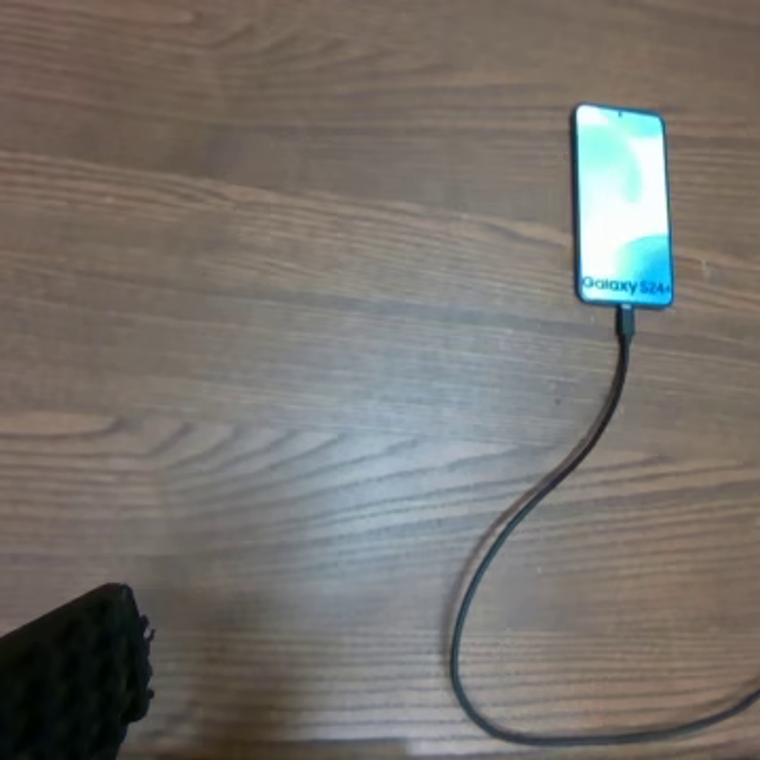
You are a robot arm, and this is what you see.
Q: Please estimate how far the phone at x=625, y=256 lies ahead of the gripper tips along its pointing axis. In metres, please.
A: 0.425 metres
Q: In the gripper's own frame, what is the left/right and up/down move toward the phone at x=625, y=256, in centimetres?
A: Right: 11.1 centimetres, down: 6.8 centimetres
